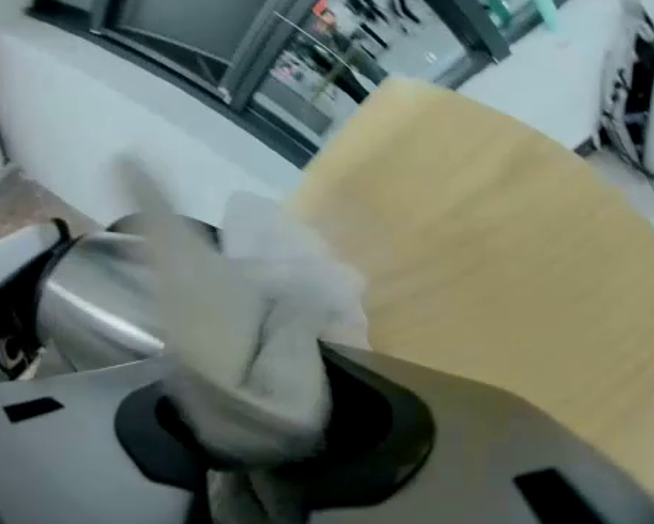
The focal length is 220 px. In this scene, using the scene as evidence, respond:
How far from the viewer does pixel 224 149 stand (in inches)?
26.37

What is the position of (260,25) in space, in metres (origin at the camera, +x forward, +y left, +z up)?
(0.488, 0.183, 0.814)

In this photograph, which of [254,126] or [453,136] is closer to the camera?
[453,136]

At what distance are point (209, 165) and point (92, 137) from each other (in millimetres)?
645

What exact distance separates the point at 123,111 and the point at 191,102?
0.279 meters

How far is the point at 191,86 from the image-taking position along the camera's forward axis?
624 mm

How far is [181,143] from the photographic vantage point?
618mm

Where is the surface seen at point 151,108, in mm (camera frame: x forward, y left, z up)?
(493, 586, 524)

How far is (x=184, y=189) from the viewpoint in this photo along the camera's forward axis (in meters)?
0.787

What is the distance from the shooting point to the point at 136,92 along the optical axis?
1.503 ft

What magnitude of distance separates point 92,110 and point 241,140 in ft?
2.239

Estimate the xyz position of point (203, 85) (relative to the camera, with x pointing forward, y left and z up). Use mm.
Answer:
(638, 477, 724)

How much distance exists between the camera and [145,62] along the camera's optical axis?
486 millimetres

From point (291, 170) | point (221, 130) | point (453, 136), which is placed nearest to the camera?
point (453, 136)

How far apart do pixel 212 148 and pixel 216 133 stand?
8.9 cm

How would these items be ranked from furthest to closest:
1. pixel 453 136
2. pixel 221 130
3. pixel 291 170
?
pixel 291 170 > pixel 221 130 > pixel 453 136

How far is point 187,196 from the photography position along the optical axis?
0.823m

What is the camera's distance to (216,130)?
67.3 cm

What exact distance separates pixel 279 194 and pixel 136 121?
2.095 ft

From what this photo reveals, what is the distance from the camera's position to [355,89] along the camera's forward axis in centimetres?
145.3

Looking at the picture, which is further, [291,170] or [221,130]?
[291,170]

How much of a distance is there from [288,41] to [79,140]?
108.2cm
